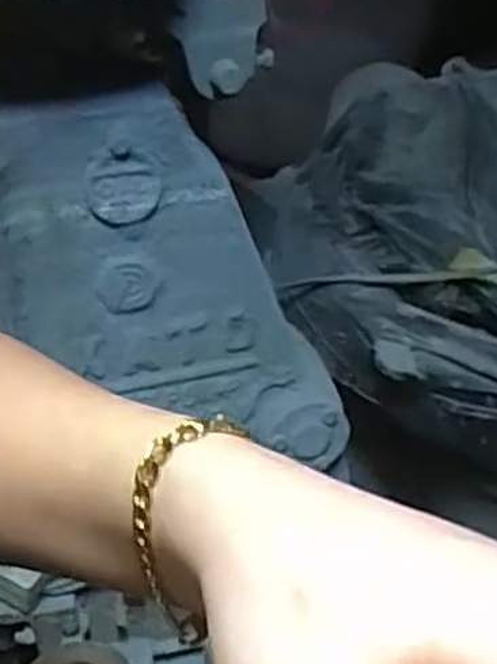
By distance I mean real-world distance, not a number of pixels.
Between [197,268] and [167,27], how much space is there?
0.171 metres

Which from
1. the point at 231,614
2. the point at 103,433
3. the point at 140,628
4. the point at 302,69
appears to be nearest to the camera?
the point at 231,614

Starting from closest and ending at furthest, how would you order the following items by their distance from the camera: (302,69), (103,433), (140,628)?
(103,433) → (140,628) → (302,69)

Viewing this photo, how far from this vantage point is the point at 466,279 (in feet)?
2.321

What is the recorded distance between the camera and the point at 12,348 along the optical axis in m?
0.285

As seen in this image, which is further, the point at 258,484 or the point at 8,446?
the point at 8,446

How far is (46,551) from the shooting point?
25.0cm

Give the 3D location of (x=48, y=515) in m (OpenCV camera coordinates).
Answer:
(-0.056, 0.052, 0.239)

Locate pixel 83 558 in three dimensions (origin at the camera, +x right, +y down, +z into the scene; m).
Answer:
(-0.047, 0.065, 0.242)

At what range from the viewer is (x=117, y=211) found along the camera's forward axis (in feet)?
2.027

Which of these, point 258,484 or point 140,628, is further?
point 140,628

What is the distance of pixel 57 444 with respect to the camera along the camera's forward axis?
237 mm

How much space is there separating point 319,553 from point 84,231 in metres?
0.484

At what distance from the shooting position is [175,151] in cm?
60.8

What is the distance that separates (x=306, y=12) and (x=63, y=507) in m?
0.951

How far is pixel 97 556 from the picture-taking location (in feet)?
0.778

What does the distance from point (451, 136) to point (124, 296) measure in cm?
46.5

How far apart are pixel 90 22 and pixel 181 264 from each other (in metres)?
0.178

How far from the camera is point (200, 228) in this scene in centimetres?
64.3

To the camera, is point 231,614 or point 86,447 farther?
point 86,447

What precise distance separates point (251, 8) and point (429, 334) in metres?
0.295

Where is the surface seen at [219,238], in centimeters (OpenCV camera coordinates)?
(-2.3, -6.8, 64.8)

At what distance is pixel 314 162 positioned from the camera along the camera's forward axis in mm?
926
